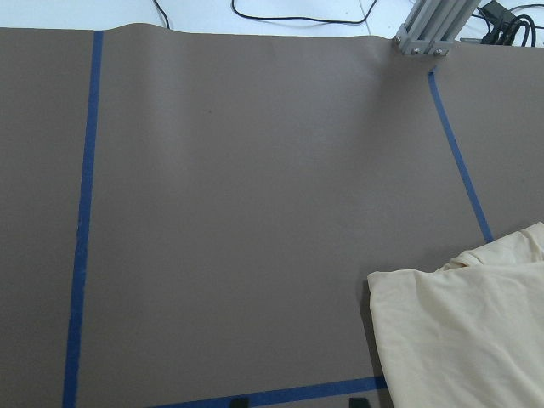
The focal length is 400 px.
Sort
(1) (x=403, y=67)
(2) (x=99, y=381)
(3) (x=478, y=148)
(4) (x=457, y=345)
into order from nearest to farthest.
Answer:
(2) (x=99, y=381) < (4) (x=457, y=345) < (3) (x=478, y=148) < (1) (x=403, y=67)

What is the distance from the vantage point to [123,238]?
0.354m

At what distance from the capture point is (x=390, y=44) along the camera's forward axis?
1.696 feet

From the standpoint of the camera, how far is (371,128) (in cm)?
45.3

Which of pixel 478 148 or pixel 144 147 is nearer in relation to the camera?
pixel 144 147

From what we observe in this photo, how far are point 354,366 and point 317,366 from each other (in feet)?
0.105

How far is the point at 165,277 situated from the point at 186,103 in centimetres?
19.2

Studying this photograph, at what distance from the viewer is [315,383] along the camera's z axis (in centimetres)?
32.6

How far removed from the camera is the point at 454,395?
33.6 centimetres

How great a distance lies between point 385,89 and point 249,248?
10.51 inches

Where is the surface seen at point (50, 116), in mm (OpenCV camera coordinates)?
(-222, -90, 395)

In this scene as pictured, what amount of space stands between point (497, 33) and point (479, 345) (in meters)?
0.533

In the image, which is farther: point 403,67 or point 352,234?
point 403,67

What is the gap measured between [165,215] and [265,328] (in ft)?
0.453

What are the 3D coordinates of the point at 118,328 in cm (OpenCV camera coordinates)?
(-12.5, 9.9, 32.1)

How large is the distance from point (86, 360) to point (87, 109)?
0.802ft

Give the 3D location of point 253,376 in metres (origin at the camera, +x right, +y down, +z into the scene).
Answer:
(-0.015, 0.139, 0.321)

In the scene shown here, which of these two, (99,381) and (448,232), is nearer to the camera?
(99,381)

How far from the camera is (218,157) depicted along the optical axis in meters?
0.405

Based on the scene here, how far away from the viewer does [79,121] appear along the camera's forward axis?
0.397 m

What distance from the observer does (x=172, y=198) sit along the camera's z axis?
37.8 centimetres

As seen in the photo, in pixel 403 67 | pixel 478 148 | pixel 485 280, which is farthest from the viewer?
pixel 403 67

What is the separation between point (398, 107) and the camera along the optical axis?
0.473 metres
